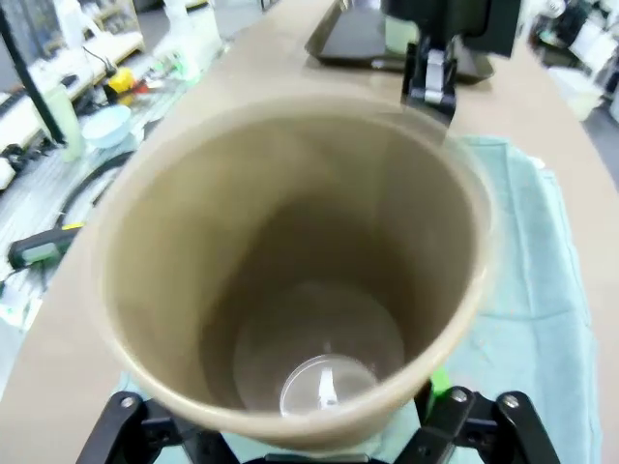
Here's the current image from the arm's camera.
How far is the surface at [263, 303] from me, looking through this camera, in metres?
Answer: About 0.159 metres.
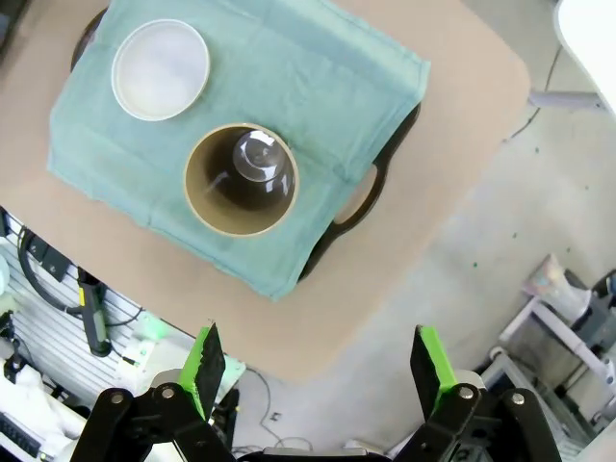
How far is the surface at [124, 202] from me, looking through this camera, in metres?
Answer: About 0.398 metres.
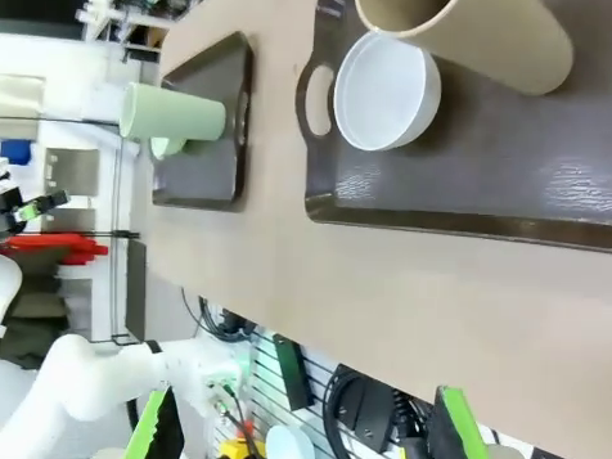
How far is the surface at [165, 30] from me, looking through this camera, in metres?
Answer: About 3.160 metres.
